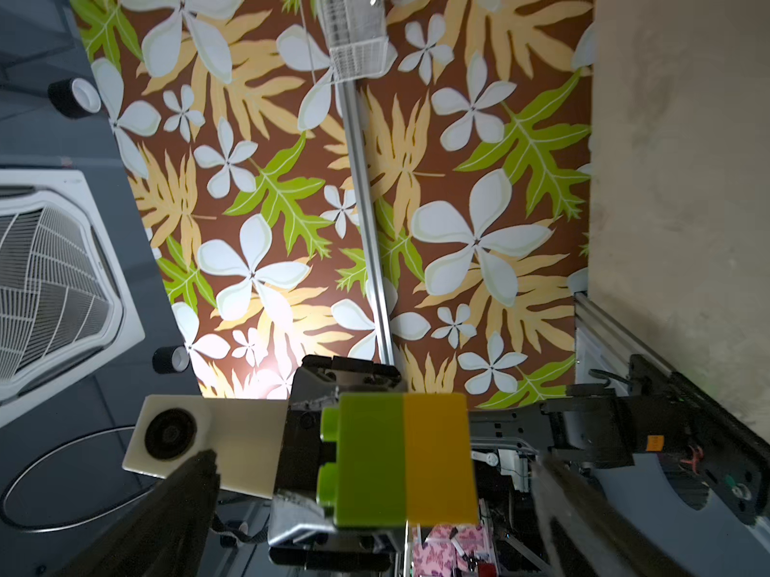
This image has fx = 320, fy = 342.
Q1. In the end effector's frame, what is the left/right and up/down move toward the yellow brick at 439,458? Report lengths in centimetres.
A1. right: 2.0, up: 0.5

Q2. How far off is the yellow brick at 439,458 from whoever took this picture? Report lengths in centimetres. Number only.
A2. 9.3

